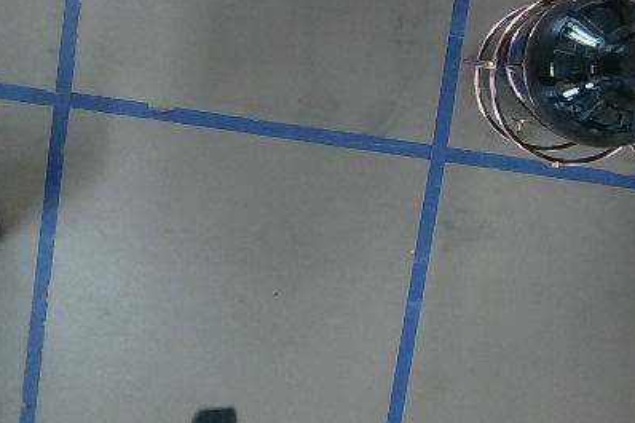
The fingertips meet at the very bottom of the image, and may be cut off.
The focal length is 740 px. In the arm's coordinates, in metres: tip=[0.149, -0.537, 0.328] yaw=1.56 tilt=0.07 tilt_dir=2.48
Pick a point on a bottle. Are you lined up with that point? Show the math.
Bottle: pixel (600, 66)
Where the gripper would land: (402, 208)
Error right in the image ≈ 0.078 m
Error up in the image ≈ 0.081 m
Image right, in the arm's axes = (cos(yaw), sin(yaw)) = (cos(1.56), sin(1.56)) = (0.011, 1.000)
Image up, in the arm's axes = (-sin(yaw), cos(yaw)) = (-1.000, 0.011)
Move = error right × image right + error up × image up = 0.078 × (0.011, 1.000) + 0.081 × (-1.000, 0.011) = (-0.080, 0.079) m
New position = tip + move = (0.149, -0.537) + (-0.080, 0.079) = (0.069, -0.458) m
Distance to move = √((-0.080)² + 0.079²) = 0.112 m
Lined up (within 0.02 m)? 0.112 ≥ 0.02, so no
